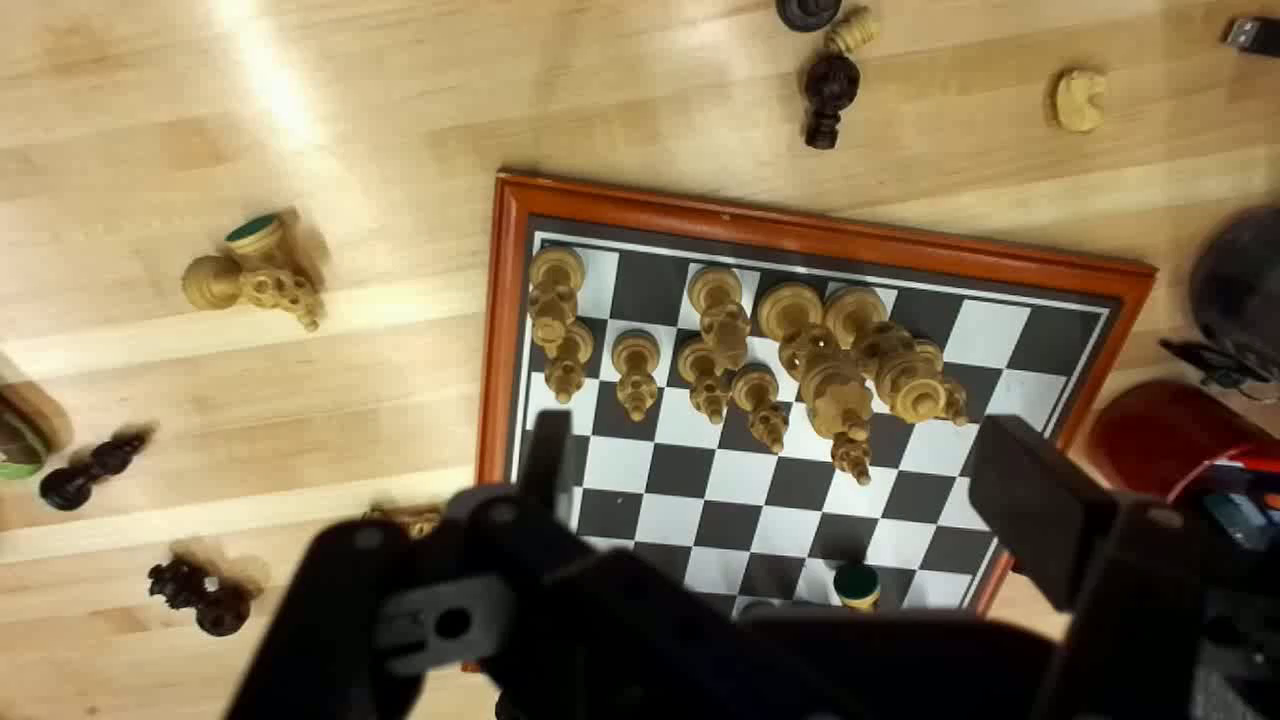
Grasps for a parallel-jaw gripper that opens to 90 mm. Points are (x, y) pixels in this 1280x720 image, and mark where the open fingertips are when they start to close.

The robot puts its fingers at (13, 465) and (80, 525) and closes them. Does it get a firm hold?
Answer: No

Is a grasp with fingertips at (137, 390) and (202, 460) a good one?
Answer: No

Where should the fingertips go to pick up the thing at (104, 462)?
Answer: [[75, 437], [125, 483]]

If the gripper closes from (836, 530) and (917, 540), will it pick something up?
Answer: No

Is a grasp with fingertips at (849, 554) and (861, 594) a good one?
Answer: Yes

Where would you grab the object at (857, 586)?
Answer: [[809, 585], [895, 563]]

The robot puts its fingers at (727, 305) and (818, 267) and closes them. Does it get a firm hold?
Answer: No

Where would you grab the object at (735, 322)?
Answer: [[697, 322], [757, 335]]

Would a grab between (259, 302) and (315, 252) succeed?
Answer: Yes

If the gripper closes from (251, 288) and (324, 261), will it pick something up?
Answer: Yes

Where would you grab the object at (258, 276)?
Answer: [[237, 287], [321, 243]]

